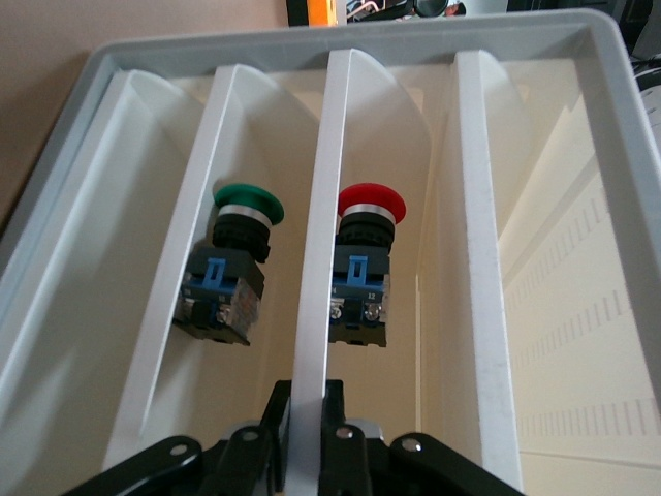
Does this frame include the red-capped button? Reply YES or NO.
YES
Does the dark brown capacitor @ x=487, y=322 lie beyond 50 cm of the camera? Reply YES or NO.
I'd need a view that shows the dark brown capacitor, and this one doesn't.
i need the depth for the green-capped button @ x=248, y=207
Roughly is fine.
20 cm
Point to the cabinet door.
I can't tell, because I don't see any cabinet door.
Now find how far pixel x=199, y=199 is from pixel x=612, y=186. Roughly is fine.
19 cm
